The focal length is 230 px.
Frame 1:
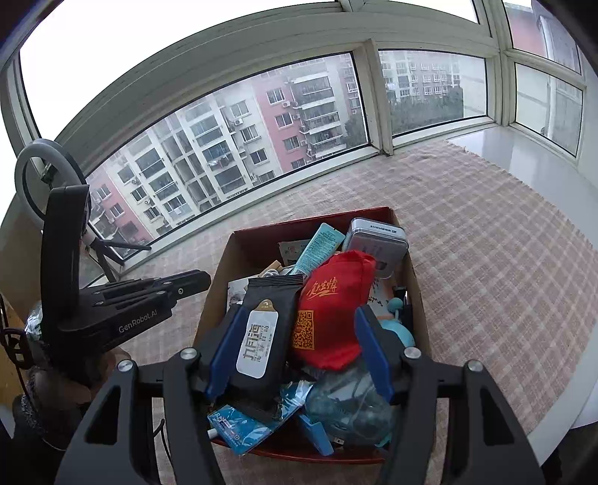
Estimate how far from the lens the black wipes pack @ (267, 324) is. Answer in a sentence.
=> From the lens, the black wipes pack @ (267, 324) is about 8.4 inches away.
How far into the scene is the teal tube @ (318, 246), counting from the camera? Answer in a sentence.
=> In this image, the depth of the teal tube @ (318, 246) is roughly 11.6 inches.
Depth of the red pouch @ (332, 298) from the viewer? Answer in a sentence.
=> The camera is separated from the red pouch @ (332, 298) by 7.3 inches.
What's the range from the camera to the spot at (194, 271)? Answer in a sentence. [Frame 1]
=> The camera sees the spot at (194, 271) at a depth of 8.0 inches.
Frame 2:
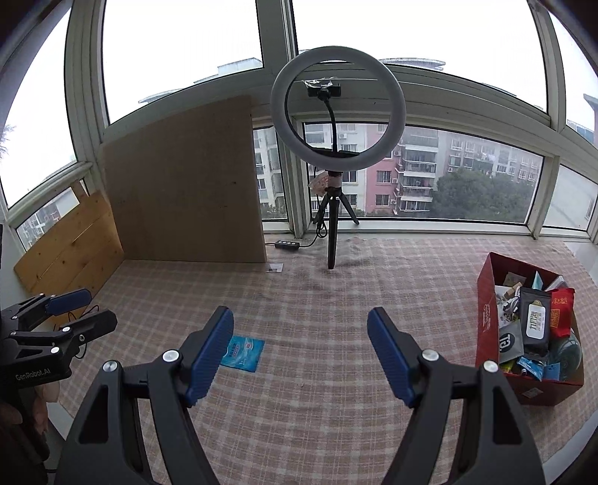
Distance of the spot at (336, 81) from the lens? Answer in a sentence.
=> Along the camera's viewing axis, the spot at (336, 81) is 15.2 inches out.
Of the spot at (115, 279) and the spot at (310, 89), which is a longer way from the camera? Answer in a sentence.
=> Ranking the spot at (115, 279) and the spot at (310, 89) by depth, the farther comes out as the spot at (115, 279).
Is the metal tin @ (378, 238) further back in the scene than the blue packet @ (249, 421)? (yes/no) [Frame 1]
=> Yes.
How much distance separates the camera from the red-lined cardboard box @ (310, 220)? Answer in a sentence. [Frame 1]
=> The red-lined cardboard box @ (310, 220) has a depth from the camera of 13.0 inches.
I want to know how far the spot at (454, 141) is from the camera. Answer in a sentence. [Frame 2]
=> The spot at (454, 141) appears at a camera distance of 18.9 inches.
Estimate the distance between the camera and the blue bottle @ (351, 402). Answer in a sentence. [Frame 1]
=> The depth of the blue bottle @ (351, 402) is 5.5 inches.
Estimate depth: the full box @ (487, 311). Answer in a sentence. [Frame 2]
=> The range from the camera to the full box @ (487, 311) is 12.2 inches.
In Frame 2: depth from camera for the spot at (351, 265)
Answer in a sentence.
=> Along the camera's viewing axis, the spot at (351, 265) is 21.1 inches out.
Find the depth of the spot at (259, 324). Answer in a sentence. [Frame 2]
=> The distance from the camera to the spot at (259, 324) is 16.7 inches.
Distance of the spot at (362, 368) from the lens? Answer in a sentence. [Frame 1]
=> The z-distance from the camera to the spot at (362, 368) is 6.2 inches.
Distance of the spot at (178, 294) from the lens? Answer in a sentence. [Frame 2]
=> The image puts the spot at (178, 294) at a depth of 19.9 inches.
